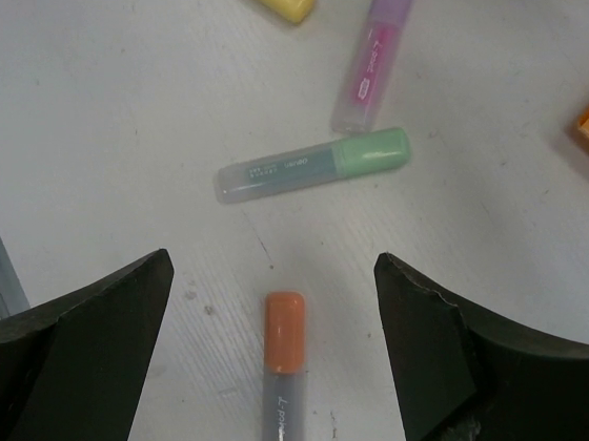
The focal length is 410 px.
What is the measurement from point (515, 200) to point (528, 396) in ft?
0.737

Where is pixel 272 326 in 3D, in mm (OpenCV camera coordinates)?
(-13, 62, 241)

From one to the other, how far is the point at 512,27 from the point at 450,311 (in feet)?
0.822

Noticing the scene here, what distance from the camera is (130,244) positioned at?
268 millimetres

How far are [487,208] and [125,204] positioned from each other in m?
0.232

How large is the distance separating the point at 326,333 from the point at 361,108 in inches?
5.51

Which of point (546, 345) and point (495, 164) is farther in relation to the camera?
point (495, 164)

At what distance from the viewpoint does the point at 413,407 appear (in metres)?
0.108

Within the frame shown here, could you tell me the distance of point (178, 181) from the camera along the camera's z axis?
0.271 m

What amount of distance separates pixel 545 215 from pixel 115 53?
30.4 centimetres

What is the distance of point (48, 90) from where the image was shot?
28.5cm

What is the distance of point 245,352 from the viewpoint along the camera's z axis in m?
0.255

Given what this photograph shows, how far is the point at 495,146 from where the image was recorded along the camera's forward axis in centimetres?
25.8

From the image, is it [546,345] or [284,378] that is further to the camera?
[284,378]

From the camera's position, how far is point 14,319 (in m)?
0.085

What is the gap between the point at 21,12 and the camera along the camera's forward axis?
0.294 m

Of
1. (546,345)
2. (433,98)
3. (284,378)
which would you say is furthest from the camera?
(433,98)

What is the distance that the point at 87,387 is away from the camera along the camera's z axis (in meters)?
0.089

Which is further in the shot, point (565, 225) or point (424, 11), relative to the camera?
point (424, 11)

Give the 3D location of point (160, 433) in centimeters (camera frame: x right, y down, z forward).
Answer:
(-8.3, 13.2, 25.3)

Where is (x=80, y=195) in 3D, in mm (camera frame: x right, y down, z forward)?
(-145, -17, 275)

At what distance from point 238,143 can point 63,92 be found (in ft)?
0.433

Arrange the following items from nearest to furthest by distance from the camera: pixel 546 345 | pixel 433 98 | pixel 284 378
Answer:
pixel 546 345
pixel 284 378
pixel 433 98
